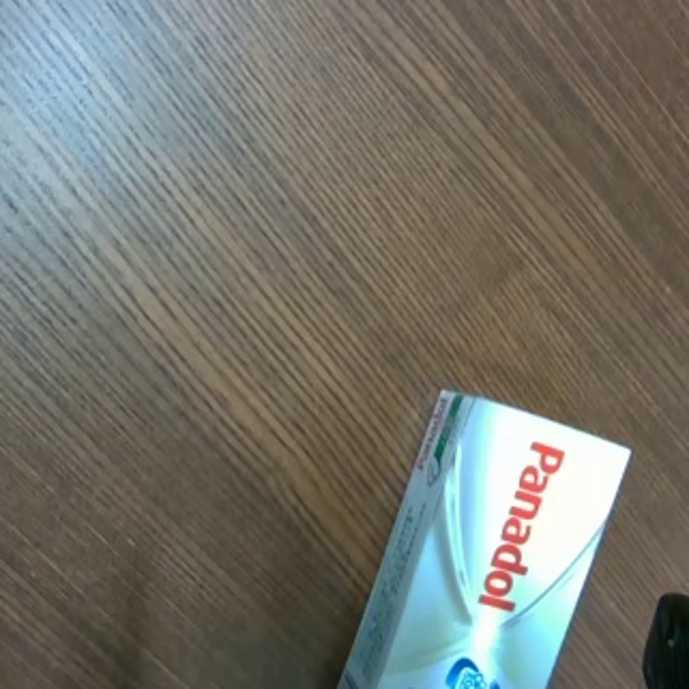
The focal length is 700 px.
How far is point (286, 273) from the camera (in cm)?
19.8
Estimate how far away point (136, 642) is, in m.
0.199
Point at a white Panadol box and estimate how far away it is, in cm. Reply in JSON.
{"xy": [514, 486], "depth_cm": 19.0}
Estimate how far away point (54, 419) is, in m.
0.190
